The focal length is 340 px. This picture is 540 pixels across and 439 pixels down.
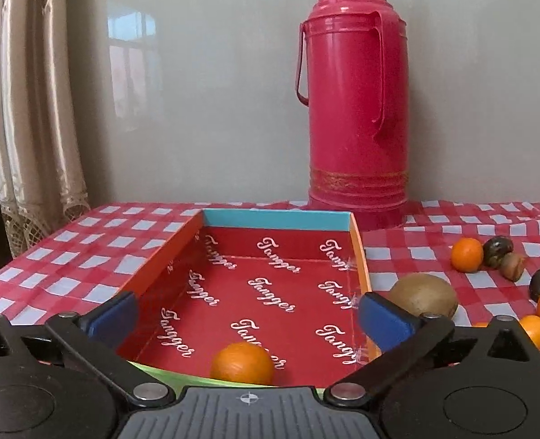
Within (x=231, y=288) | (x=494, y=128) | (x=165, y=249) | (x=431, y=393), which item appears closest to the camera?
(x=431, y=393)

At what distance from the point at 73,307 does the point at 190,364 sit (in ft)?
0.50

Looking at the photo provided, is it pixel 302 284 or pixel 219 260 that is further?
pixel 219 260

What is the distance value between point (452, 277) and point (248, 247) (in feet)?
0.77

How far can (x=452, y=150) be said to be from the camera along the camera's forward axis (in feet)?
1.76

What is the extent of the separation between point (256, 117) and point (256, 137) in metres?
0.04

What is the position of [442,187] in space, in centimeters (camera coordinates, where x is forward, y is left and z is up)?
(56.0, -31.9, 5.8)

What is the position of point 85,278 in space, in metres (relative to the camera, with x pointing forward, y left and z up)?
(0.345, 0.213, -0.070)

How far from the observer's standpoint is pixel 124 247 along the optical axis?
16.74 inches

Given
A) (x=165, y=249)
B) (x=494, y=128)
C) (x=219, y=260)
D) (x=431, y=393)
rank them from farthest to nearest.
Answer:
(x=494, y=128) > (x=219, y=260) > (x=165, y=249) > (x=431, y=393)

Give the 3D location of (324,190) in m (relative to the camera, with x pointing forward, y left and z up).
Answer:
(0.463, -0.076, 0.040)

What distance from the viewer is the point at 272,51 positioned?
1.748 feet

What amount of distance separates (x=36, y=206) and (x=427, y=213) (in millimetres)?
713

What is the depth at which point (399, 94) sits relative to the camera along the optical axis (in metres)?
0.39

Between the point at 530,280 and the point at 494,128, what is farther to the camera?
the point at 494,128

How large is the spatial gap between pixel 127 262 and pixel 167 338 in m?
0.16

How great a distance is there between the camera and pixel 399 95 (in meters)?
0.39

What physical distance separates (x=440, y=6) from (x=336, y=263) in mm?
493

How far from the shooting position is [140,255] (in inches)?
15.76

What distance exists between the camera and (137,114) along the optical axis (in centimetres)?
60.8

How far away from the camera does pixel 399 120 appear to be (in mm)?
406

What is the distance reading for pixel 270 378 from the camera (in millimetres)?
188

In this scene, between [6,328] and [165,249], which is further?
[165,249]
